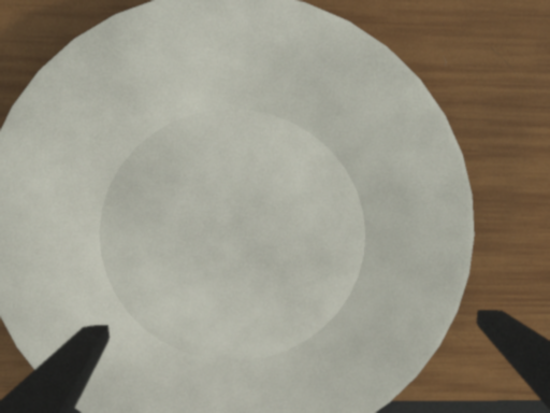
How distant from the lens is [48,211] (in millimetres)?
238

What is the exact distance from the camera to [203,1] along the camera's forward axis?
211 mm

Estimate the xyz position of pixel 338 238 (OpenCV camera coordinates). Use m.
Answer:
(0.033, 0.016, 0.257)

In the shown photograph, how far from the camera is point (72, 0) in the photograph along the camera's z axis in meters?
0.23

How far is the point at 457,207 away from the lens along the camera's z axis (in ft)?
0.79

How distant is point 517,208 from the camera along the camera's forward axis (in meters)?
0.26

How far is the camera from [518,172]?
256 mm

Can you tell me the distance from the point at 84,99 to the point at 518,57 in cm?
20.5

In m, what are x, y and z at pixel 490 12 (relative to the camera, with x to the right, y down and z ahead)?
(0.102, -0.092, 0.235)

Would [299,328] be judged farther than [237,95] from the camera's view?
Yes

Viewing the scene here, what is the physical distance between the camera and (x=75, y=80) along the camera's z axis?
219 mm

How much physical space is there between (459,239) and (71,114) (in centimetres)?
19.2

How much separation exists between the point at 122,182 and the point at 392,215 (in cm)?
13.4

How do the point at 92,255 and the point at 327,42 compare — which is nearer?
the point at 327,42

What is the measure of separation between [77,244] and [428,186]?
17.4cm

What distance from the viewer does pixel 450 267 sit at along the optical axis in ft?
0.82

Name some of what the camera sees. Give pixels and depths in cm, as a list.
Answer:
- plate (233, 211): 25.0 cm
